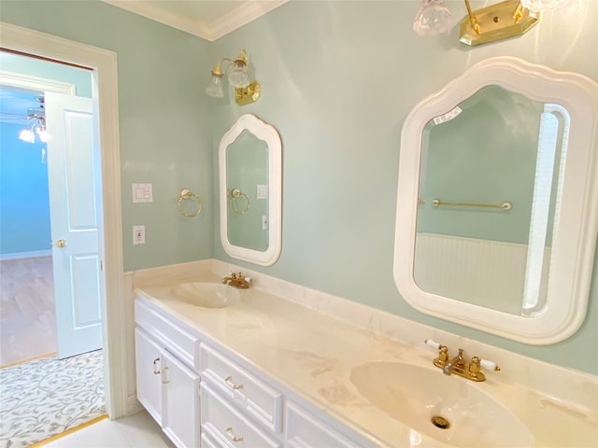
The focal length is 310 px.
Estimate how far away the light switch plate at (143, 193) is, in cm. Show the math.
Edges: (131, 193), (152, 193)
Actual span ~ 13.0 cm
Span in pixels = 152 - 131 = 21 px
Distance = focal length * actual span / span in pixels = 310 * 13.0 / 21 = 191.9 cm
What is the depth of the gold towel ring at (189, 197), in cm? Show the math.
Edges: (188, 189), (188, 217)
Actual span ~ 19.6 cm
Span in pixels = 217 - 189 = 28 px
Distance = focal length * actual span / span in pixels = 310 * 19.6 / 28 = 217.0 cm
